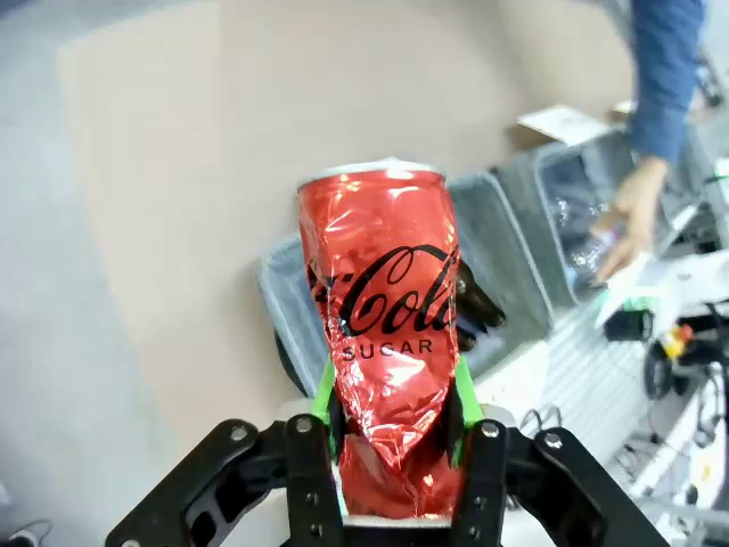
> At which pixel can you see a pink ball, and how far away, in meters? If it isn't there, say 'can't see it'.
can't see it
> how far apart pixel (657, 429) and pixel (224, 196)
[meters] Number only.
1.181
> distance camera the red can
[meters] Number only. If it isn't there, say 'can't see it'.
0.123
